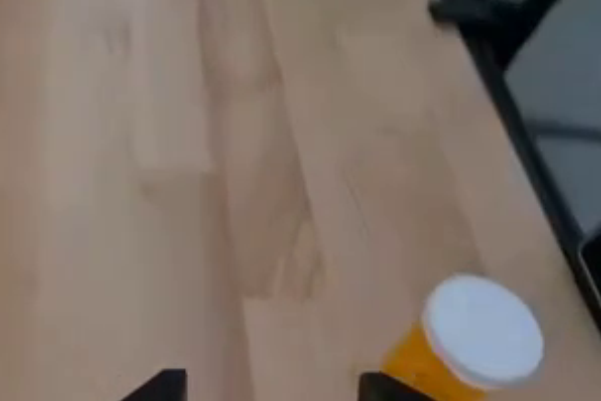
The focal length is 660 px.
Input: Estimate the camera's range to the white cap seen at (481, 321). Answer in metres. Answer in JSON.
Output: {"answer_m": 0.25}
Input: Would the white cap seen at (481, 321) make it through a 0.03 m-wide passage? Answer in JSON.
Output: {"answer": false}
